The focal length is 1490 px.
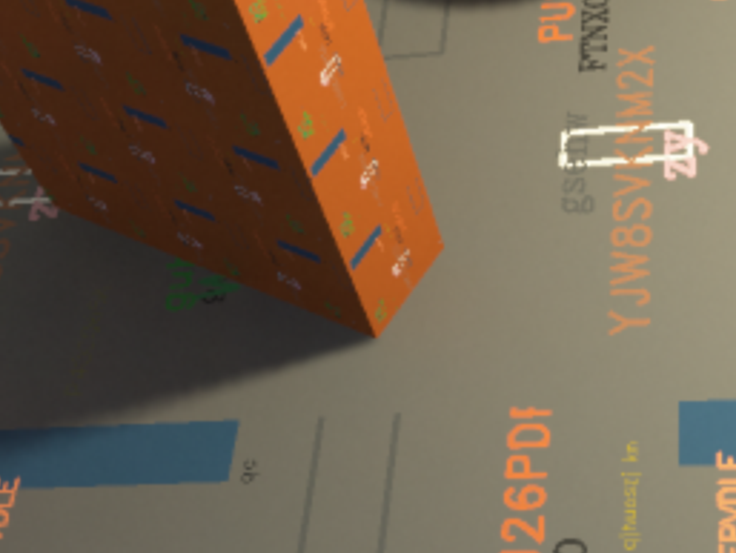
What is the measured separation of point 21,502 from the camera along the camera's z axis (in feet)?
2.049

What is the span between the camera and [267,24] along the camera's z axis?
0.509 m

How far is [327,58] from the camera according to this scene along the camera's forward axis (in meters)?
0.542

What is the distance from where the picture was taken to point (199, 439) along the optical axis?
2.041ft

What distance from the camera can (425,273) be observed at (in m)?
0.648

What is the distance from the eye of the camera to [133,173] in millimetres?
644

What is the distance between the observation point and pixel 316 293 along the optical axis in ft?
2.069

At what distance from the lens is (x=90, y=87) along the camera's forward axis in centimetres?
60.4
